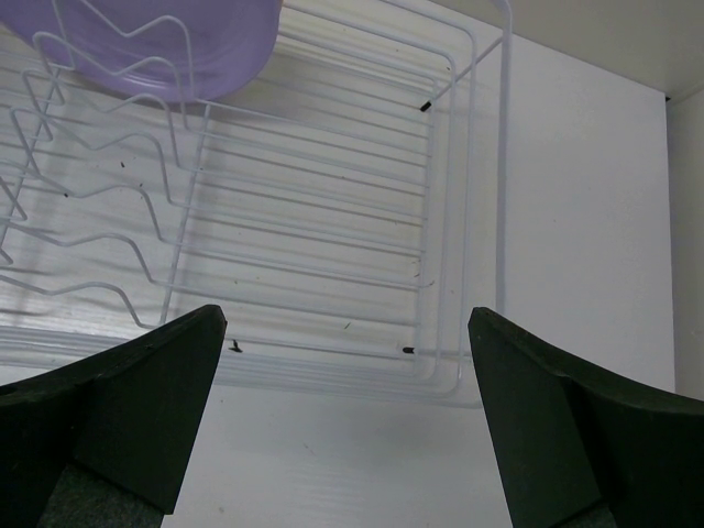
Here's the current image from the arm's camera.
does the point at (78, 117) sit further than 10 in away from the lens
Yes
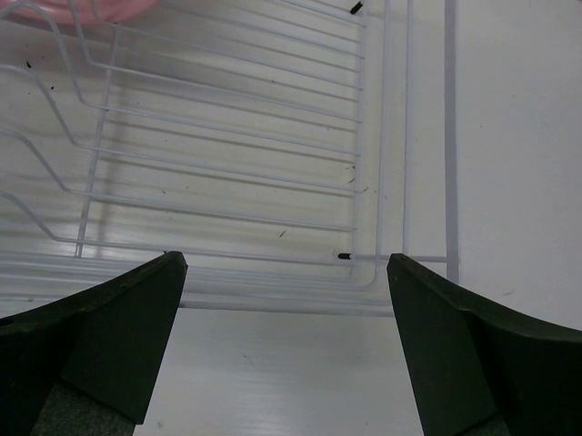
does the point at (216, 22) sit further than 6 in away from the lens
Yes
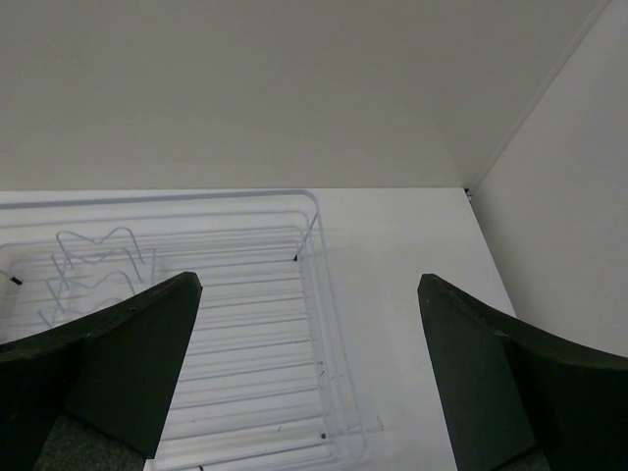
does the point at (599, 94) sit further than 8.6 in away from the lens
Yes
